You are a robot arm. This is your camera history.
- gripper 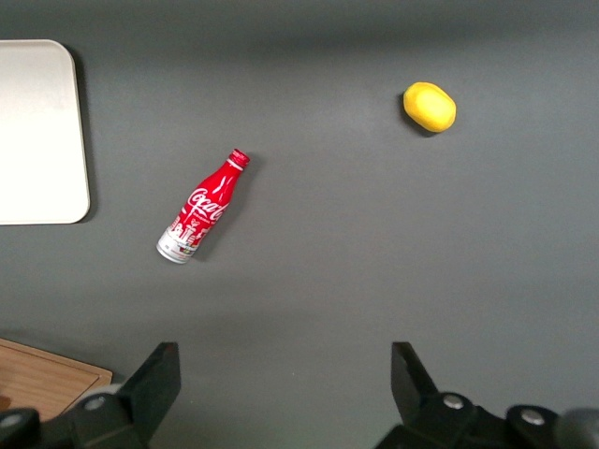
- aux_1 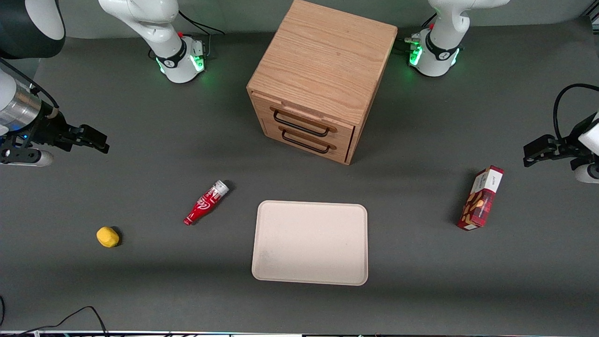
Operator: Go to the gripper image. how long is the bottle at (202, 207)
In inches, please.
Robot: 7.7
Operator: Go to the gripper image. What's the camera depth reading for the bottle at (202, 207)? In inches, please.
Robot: 20.5
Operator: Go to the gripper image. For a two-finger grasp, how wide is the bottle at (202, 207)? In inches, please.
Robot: 2.1
